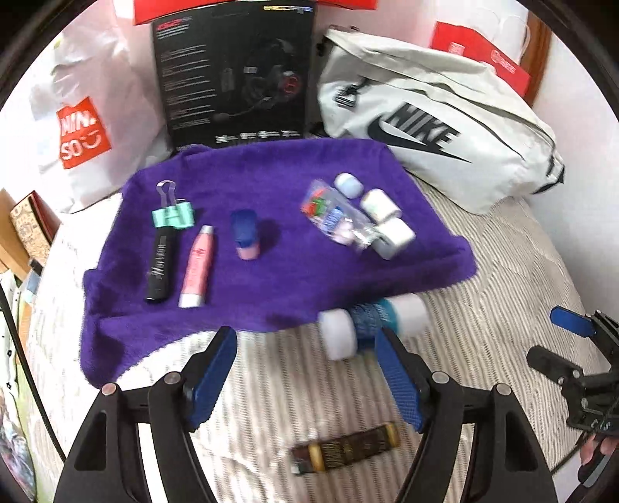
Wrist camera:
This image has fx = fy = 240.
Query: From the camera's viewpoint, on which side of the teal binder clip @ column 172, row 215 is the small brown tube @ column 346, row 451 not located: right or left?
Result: left
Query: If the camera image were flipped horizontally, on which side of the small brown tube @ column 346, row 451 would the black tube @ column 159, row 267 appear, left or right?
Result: right
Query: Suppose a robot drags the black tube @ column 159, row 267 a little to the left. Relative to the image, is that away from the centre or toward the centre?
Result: away from the centre
